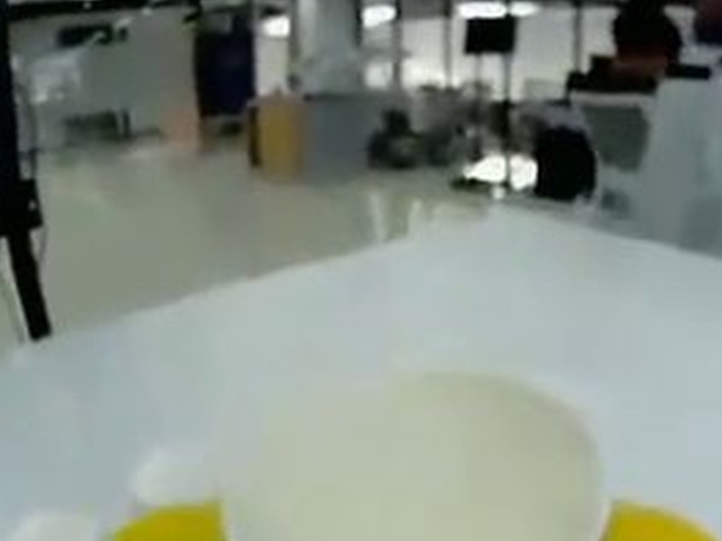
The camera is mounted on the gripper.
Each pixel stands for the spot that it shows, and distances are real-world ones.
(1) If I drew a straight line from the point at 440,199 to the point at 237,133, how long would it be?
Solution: 2.69 m.
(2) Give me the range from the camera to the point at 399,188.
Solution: 4.93 m.
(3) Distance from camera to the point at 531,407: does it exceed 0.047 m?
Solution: Yes.
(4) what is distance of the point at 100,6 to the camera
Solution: 5.48 m.
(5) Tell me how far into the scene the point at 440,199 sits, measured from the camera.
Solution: 4.57 m.
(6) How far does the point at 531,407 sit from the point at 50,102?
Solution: 6.81 m.
